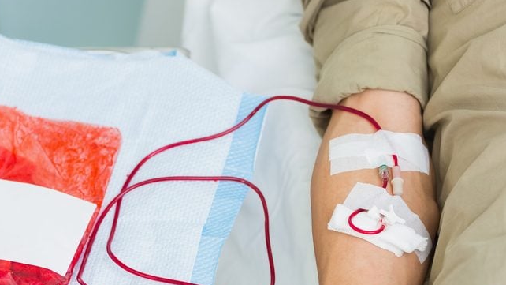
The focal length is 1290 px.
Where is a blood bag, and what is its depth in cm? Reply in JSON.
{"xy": [10, 162], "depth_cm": 113.1}
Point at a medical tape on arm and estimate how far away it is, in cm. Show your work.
Position in the image: (386, 215)
Edge pixels: (337, 204), (432, 245)
Size in pixels = √((432 − 337)² + (245 − 204)²) = 103 px
Physical size ≈ 8.7 cm
Depth = focal length × physical size ÷ size in pixels = 1290 × 8.7 ÷ 103 = 109.0 cm
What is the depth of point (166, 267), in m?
1.073
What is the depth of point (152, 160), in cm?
115.3
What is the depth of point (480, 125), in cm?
109.0
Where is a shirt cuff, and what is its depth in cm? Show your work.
Position in the image: (373, 68)
Edge pixels: (316, 90), (426, 47)
Size in pixels = √((426 − 316)² + (90 − 47)²) = 118 px
Physical size ≈ 11.0 cm
Depth = focal length × physical size ÷ size in pixels = 1290 × 11.0 ÷ 118 = 120.3 cm
